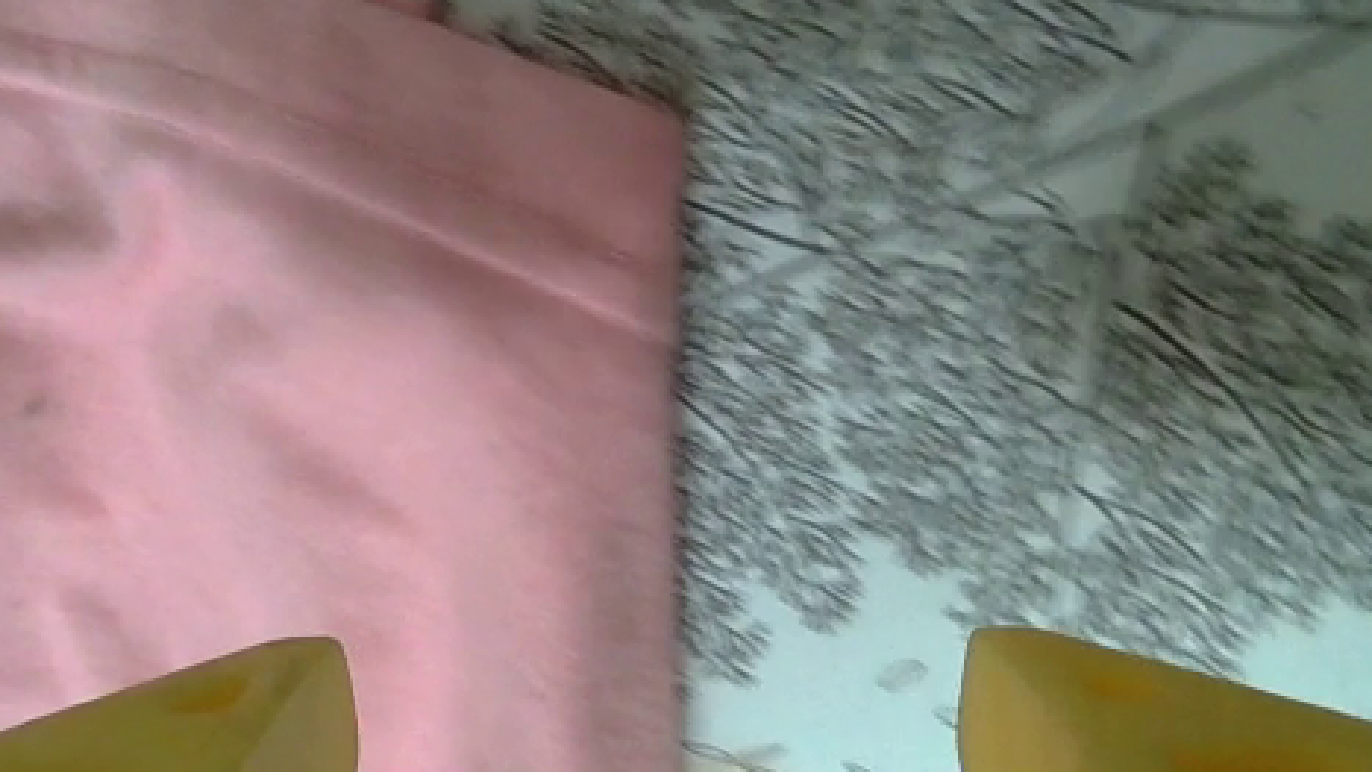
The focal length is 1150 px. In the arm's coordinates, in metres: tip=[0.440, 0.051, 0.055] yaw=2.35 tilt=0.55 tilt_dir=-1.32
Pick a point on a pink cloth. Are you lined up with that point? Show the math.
Pink cloth: pixel (207, 306)
Going straight down, the gripper lands at: (819, 508)
Gap right in the image ≈ -0.076 m
Gap up in the image ≈ 0.020 m
Image right, in the arm's axes = (cos(yaw), sin(yaw)) = (cos(2.35), sin(2.35)) = (-0.703, 0.711)
Image up, in the arm's axes = (-sin(yaw), cos(yaw)) = (-0.711, -0.703)
Move = gap right × image right + gap up × image up = -0.076 × (-0.703, 0.711) + 0.020 × (-0.711, -0.703) = (0.039, -0.068) m
Goal = tip + move = (0.440, 0.051) + (0.039, -0.068) = (0.479, -0.017) m
Distance to move = √(0.039² + (-0.068)²) = 0.078 m
Lined up (within 0.02 m)? 0.078 ≥ 0.02, so no
